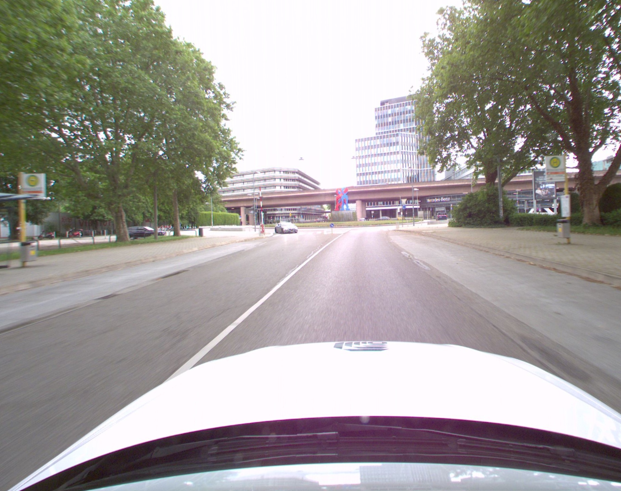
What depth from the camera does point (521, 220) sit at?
2694 centimetres

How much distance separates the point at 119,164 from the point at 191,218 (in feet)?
175

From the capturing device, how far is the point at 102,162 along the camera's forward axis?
2533cm

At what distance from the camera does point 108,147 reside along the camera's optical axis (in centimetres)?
2278

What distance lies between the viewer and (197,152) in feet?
92.5

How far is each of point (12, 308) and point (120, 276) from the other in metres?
3.93

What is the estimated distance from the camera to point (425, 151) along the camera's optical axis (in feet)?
110

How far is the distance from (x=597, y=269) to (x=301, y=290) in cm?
654

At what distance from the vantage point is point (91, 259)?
15976 mm

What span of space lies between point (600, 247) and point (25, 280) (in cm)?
1773

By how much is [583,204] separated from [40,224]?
5537 cm

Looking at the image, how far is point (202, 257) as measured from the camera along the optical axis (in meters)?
17.1

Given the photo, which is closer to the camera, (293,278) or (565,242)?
(293,278)

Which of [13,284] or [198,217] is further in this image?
[198,217]

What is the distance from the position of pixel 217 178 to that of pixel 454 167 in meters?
27.2

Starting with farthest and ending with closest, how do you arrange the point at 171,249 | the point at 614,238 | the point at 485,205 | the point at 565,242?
the point at 485,205 > the point at 171,249 > the point at 614,238 > the point at 565,242

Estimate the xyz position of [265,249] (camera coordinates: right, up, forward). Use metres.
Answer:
(-2.43, -0.19, 19.63)

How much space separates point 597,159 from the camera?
16.7 metres

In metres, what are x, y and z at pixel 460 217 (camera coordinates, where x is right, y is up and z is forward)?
(15.94, 2.90, 32.62)

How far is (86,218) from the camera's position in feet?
172

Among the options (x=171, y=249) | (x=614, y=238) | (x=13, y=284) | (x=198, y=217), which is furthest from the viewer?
(x=198, y=217)

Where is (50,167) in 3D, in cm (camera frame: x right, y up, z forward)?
(-1828, 561, 2591)
